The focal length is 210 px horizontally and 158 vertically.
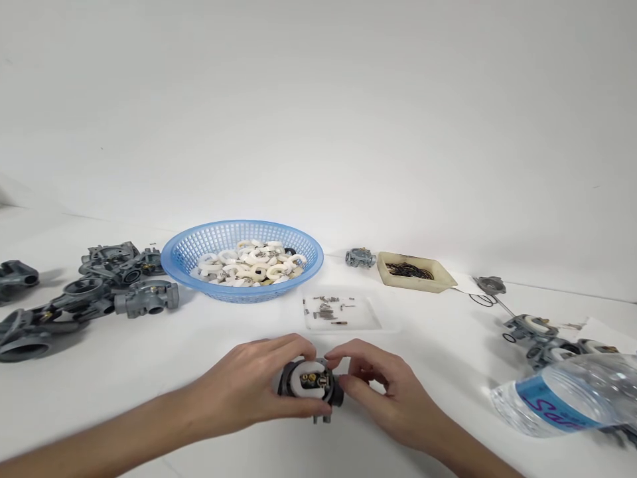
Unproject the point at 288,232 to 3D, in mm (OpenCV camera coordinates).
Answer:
(-75, -20, 509)

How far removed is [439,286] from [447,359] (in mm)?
204

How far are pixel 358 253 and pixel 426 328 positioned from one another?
0.250 metres

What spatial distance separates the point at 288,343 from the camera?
22.5cm

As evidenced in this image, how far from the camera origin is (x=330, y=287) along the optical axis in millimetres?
456

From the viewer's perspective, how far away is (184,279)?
0.300 metres

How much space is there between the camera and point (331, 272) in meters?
0.509

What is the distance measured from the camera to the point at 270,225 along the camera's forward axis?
515 mm

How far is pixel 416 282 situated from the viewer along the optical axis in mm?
491

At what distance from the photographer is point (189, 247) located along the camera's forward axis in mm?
411

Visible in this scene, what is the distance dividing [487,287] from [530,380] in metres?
0.357

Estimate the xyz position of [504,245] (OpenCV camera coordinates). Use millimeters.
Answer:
(751, 33, 828)

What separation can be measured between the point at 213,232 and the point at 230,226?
41 millimetres

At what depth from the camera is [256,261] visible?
1.375ft

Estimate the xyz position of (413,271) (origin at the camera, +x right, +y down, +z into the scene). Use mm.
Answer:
(261, 119, 566)

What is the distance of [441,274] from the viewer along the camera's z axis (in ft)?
1.823
